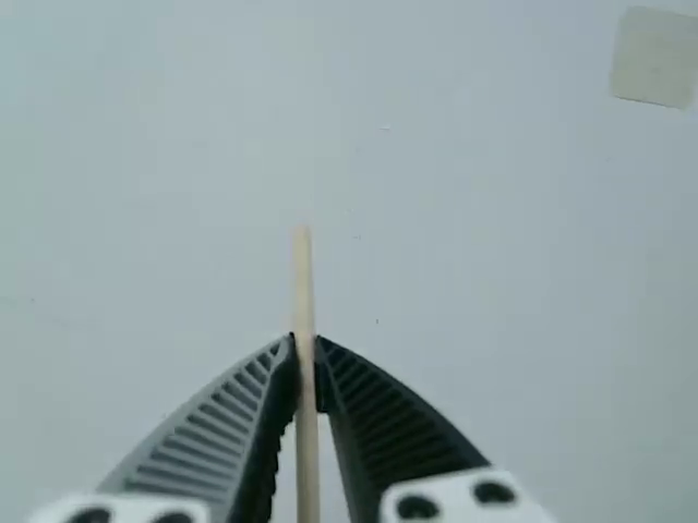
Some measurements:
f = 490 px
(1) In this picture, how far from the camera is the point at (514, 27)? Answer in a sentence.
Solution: From the look of it, the point at (514, 27) is 34 cm from the camera.
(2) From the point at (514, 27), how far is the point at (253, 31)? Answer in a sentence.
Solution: The real-world distance between the point at (514, 27) and the point at (253, 31) is approximately 18 cm.
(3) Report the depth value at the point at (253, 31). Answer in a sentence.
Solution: The point at (253, 31) sits 33 cm from the camera.
